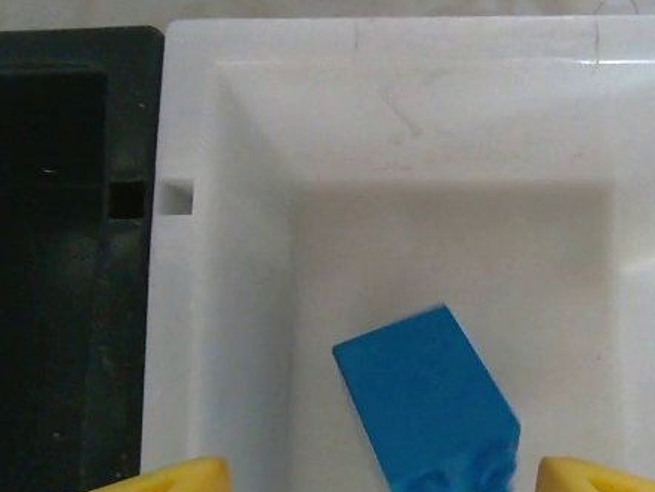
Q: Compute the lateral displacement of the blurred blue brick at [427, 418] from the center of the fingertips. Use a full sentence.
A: The TCP must translate sideways to align with the blurred blue brick at [427, 418], by 1.0 centimeters to the right.
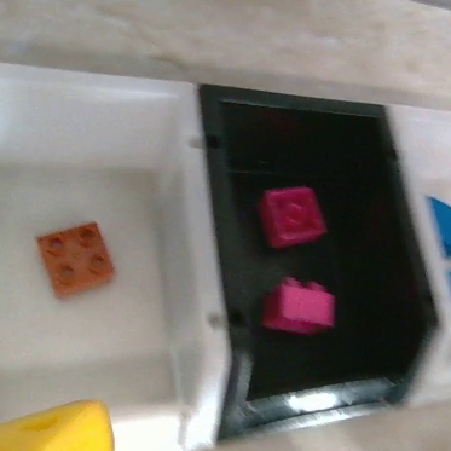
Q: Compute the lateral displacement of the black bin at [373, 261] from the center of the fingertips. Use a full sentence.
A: The TCP must translate sideways to align with the black bin at [373, 261], by 5.2 centimeters to the right.
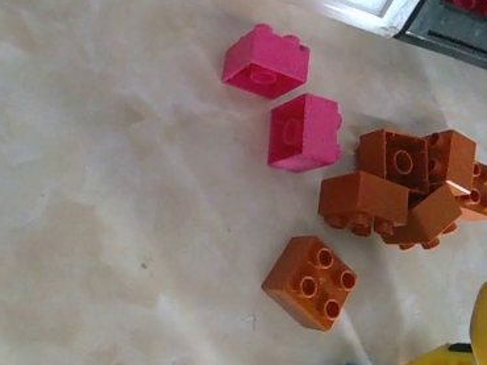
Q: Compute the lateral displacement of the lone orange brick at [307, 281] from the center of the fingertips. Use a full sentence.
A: The TCP must translate sideways to align with the lone orange brick at [307, 281], by 4.3 centimeters to the right.
